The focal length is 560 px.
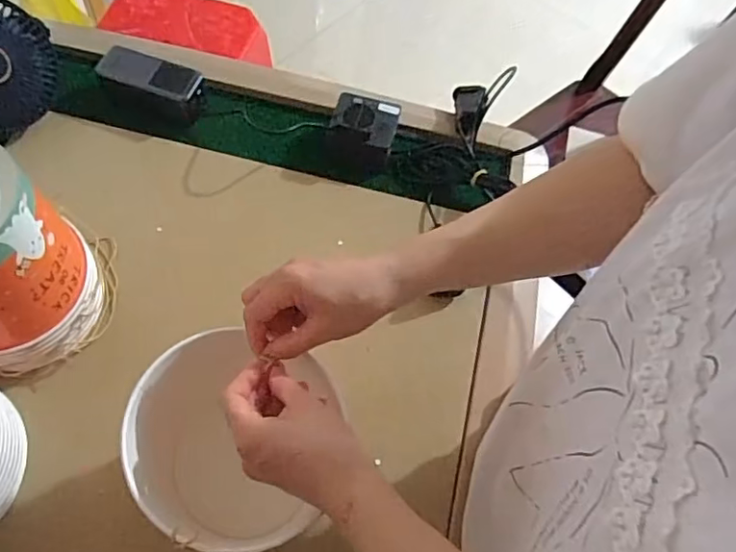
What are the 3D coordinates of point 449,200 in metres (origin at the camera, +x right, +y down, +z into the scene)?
(0.093, -0.089, 0.708)

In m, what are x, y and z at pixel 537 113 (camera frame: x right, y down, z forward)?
(0.342, -0.336, 1.276)

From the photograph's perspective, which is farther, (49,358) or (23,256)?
(49,358)

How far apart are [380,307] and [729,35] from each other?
0.814ft

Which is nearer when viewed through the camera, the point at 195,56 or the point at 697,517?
the point at 697,517

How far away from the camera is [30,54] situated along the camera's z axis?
2.106ft

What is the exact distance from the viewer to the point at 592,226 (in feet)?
1.354

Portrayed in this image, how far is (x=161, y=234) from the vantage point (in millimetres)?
616

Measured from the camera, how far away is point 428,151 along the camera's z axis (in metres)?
0.712

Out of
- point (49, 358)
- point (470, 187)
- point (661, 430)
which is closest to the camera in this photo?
point (661, 430)

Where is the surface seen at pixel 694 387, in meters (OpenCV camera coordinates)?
(0.133, 0.047, 0.258)

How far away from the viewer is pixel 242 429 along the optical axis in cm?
34.6

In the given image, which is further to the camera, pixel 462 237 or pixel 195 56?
pixel 195 56

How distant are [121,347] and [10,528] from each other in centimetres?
20.4

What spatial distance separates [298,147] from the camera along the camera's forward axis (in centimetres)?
67.9

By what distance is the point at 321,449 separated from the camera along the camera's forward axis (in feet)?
1.106

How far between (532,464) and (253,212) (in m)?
0.412

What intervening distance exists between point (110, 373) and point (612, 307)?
0.473m

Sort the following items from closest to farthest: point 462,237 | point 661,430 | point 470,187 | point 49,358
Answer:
point 661,430
point 462,237
point 49,358
point 470,187

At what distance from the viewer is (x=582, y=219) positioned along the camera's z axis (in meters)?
0.411

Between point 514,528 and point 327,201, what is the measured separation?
1.356 feet

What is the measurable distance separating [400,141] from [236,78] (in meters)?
0.232

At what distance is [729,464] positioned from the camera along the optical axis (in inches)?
9.01
